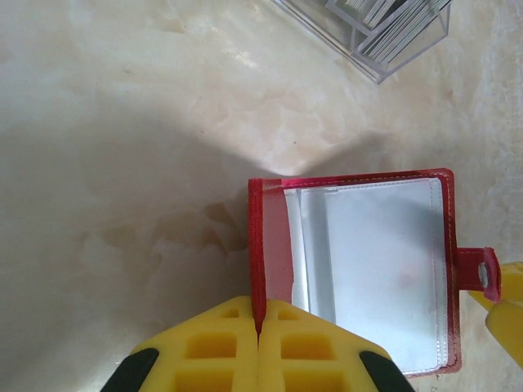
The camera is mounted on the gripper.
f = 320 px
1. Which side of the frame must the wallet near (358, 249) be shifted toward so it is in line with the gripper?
Left.
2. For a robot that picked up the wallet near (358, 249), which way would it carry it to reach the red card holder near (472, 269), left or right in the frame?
Right.
